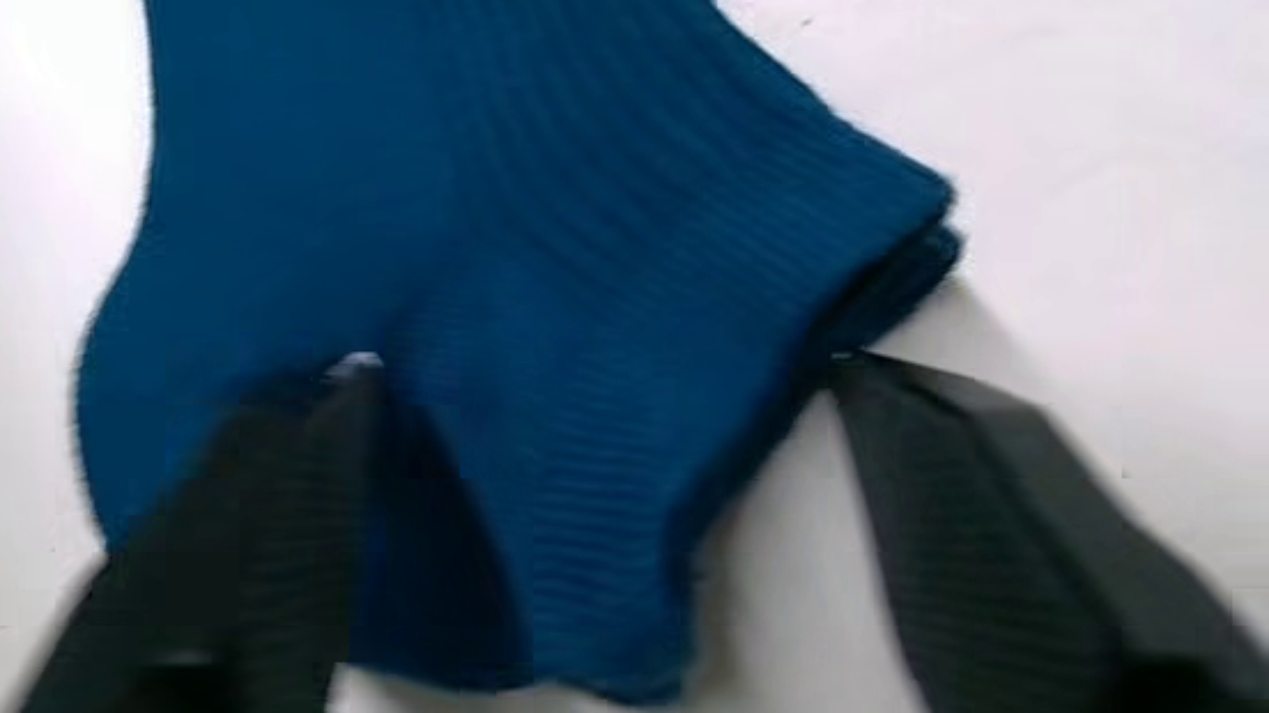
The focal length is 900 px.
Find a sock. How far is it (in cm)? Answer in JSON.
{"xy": [470, 143], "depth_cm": 11.8}
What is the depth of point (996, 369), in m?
0.10
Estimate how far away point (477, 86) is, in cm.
12.3
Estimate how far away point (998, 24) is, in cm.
11.5
